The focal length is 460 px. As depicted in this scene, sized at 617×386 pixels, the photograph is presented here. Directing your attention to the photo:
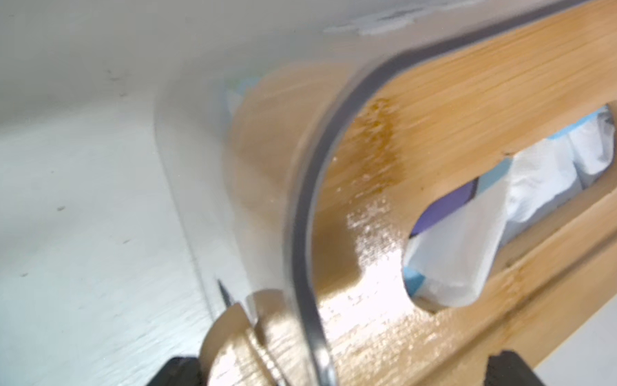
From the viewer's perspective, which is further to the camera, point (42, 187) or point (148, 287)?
point (148, 287)

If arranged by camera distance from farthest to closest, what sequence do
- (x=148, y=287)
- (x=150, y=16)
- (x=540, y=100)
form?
(x=148, y=287) > (x=150, y=16) > (x=540, y=100)

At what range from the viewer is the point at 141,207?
159 millimetres

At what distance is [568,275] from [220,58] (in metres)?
0.134

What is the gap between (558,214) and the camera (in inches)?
5.79

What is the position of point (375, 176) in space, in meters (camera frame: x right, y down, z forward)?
(0.015, -0.004, 0.105)

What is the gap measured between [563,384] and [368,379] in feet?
0.852

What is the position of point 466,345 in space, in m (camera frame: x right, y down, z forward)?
(0.045, 0.039, 0.134)

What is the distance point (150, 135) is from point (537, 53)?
12.0 centimetres

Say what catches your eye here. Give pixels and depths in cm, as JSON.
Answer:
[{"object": "bamboo lid", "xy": [481, 105], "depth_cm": 11.4}]

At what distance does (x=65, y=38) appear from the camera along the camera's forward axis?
0.136 metres

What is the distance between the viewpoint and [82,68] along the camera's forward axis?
140mm

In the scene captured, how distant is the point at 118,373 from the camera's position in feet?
0.558

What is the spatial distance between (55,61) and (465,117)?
0.116 m

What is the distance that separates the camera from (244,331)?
0.111 meters

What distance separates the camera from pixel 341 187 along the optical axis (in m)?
0.102

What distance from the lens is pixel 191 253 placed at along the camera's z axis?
0.559 ft

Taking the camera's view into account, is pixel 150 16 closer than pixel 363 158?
No
